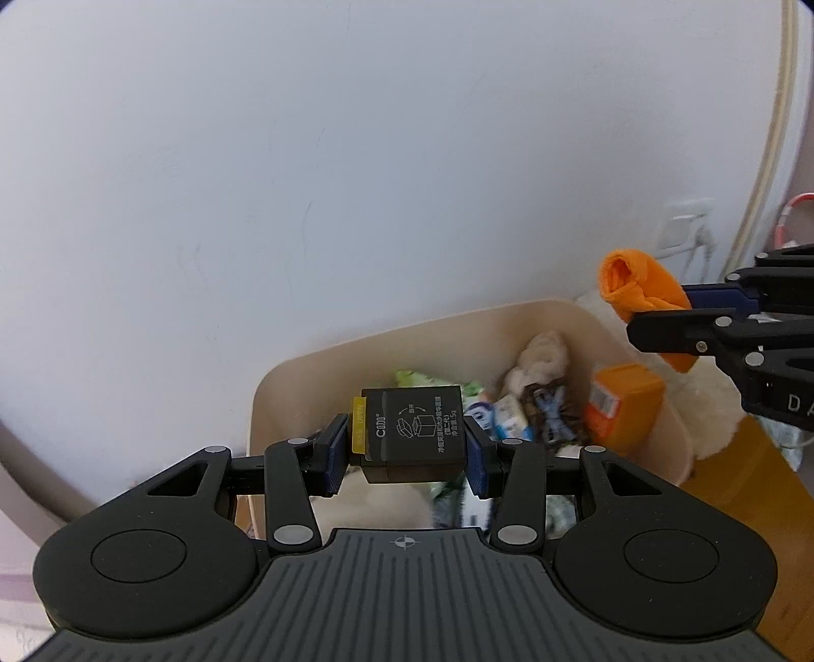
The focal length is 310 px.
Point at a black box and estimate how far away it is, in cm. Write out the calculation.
Position in the image: (413, 428)
Endpoints: (366, 436), (464, 433)
Size in pixels = sqrt((464 - 366)^2 + (436 - 433)^2) = 98 px
Actual size ≈ 3.8 cm
Depth = focal length * actual size / size in pixels = 310 * 3.8 / 98 = 12.0 cm
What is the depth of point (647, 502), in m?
0.058
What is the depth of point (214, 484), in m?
0.070
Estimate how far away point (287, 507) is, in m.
0.067
